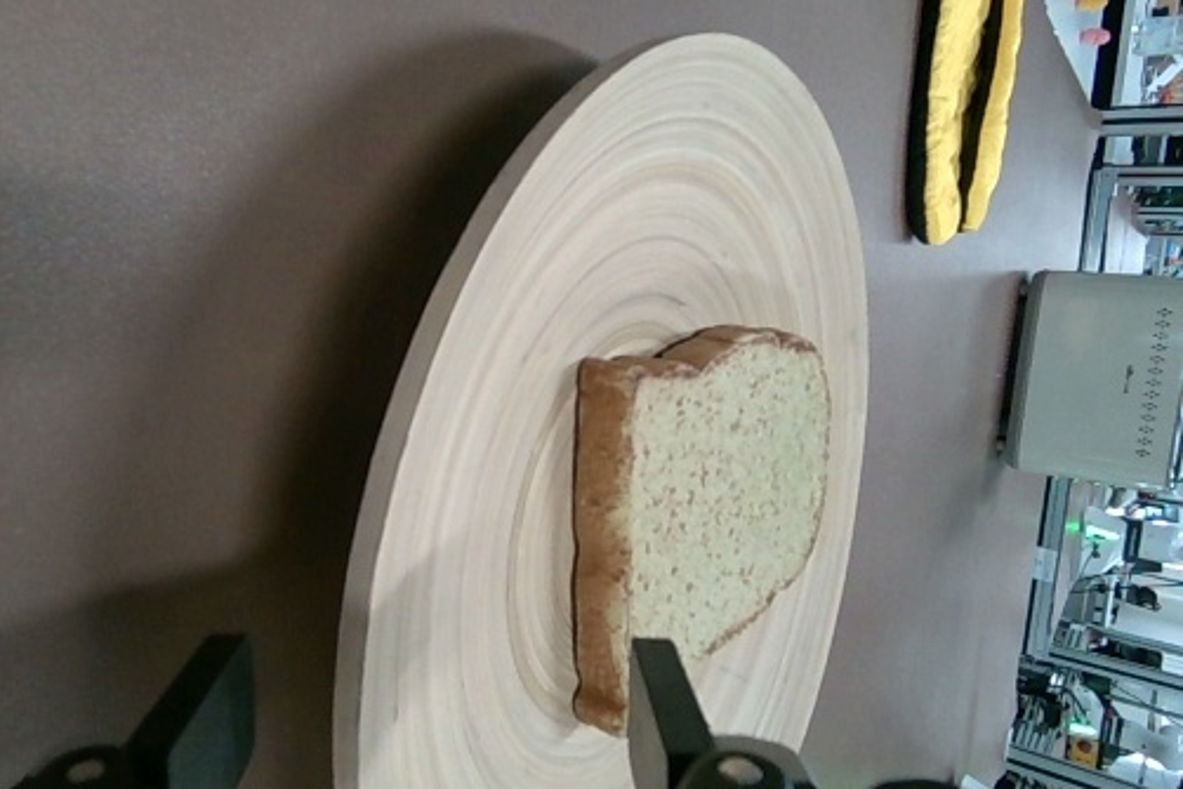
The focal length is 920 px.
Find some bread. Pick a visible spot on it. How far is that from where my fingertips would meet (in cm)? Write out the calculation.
Where the fingertips would meet: pixel (438, 711), depth: about 16.4 cm
Bread: pixel (701, 474), depth: about 30.3 cm
Ahead = object depth - fingertip depth = 30.3 - 16.4 = 13.9 cm
Right of the fingertips: about 7.9 cm
Down from the fingertips: about -2.6 cm
Straight-line distance = sqrt(ahead^2 + right^2 + down^2) = sqrt(13.9^2 + 7.9^2 + (-2.6)^2) = 16.2 cm
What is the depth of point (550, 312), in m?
0.24
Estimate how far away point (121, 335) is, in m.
0.17
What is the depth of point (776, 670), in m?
0.38
